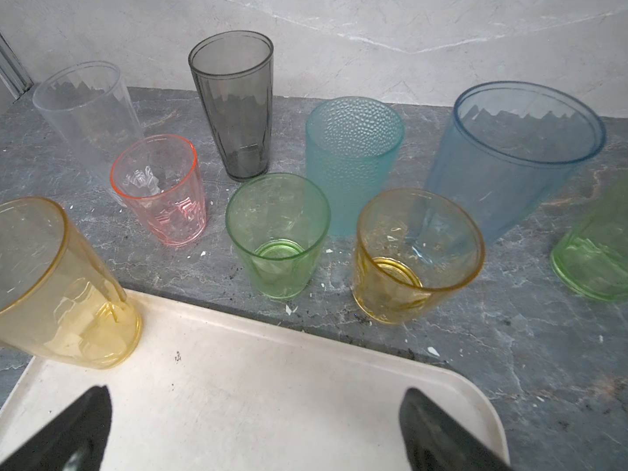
Query: distance camera point column 250, row 107
Result: 0.285 m
Query: Looking at this photo, what's the depth of point column 486, row 29?
Result: 0.413 m
Query: Looking at this photo, is point column 219, row 354 farther from the camera than point column 484, row 268?
Result: No
